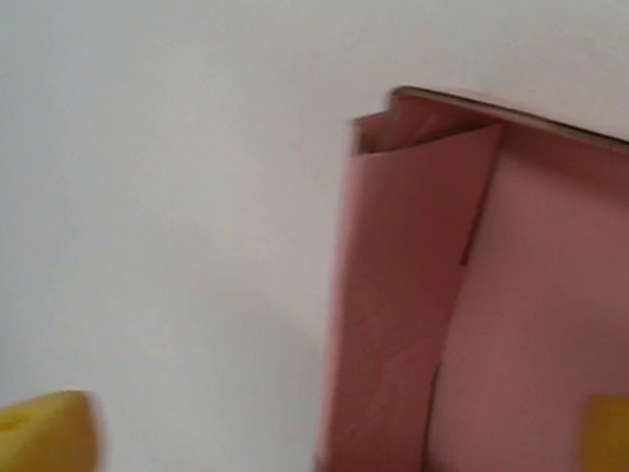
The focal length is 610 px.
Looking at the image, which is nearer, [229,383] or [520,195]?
[520,195]

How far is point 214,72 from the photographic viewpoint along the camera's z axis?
17.5cm

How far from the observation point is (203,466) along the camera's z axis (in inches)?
9.32

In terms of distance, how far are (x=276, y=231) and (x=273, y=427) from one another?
0.225ft

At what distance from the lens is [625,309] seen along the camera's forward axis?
114 mm

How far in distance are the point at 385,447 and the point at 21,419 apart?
0.086 meters

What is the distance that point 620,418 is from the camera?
83 millimetres

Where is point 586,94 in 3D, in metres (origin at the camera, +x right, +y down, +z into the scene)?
(0.049, -0.026, 0.107)

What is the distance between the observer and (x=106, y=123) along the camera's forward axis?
22.1 centimetres

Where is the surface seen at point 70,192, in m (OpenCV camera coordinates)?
(-0.100, -0.018, 0.254)

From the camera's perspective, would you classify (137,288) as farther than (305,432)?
Yes

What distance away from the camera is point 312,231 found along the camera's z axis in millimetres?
164

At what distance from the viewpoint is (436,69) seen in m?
0.127

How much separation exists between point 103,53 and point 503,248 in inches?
6.12

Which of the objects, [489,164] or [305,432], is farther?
[305,432]

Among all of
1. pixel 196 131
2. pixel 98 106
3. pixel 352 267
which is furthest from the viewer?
pixel 98 106

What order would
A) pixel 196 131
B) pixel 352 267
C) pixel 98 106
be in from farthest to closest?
1. pixel 98 106
2. pixel 196 131
3. pixel 352 267

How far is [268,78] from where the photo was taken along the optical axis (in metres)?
0.161

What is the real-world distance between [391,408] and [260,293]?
2.40 inches

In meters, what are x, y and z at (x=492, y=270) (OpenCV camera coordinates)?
(0.039, 0.007, 0.132)

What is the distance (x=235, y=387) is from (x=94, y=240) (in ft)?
0.295

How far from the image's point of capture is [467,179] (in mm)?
123

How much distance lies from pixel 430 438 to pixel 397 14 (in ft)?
0.338
